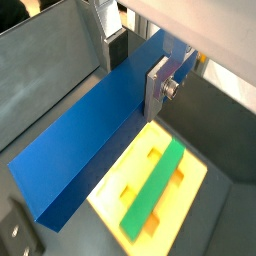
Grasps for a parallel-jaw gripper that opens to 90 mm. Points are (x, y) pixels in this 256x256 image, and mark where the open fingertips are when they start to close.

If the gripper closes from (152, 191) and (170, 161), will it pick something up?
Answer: No

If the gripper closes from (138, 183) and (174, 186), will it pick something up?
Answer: Yes

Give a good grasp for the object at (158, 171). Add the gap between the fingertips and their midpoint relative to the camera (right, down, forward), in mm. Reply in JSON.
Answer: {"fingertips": [[144, 177], [166, 199]], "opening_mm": 60, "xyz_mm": [68, 102, 354]}

